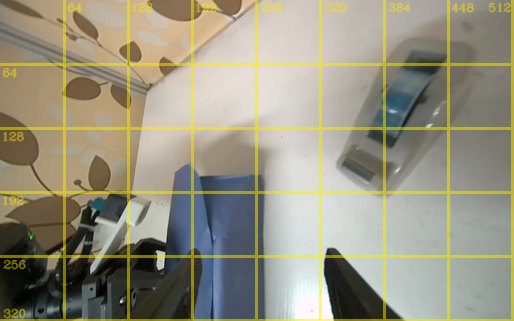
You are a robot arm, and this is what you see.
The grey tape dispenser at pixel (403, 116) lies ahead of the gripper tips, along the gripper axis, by 7 cm.
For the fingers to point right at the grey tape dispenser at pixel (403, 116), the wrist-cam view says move up.
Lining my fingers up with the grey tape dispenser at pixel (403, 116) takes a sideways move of 10 cm to the right.
